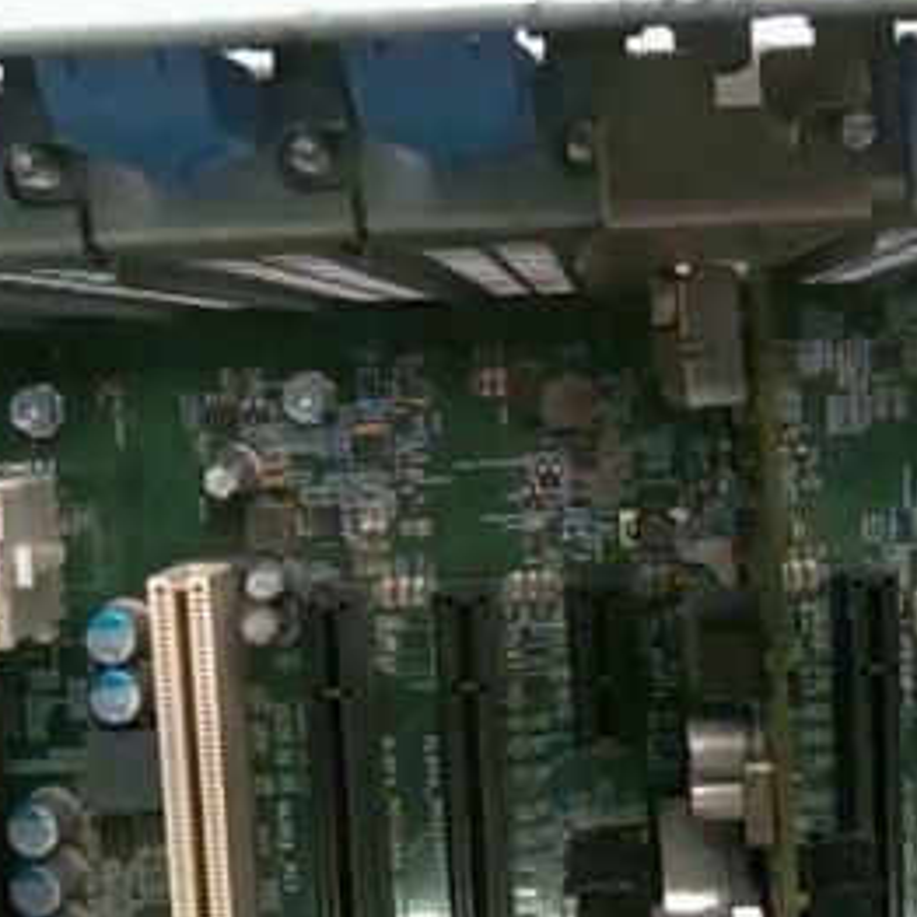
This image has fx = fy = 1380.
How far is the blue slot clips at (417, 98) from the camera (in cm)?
9.3
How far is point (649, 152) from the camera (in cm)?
10.2
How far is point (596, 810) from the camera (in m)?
0.218
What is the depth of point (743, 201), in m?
0.102
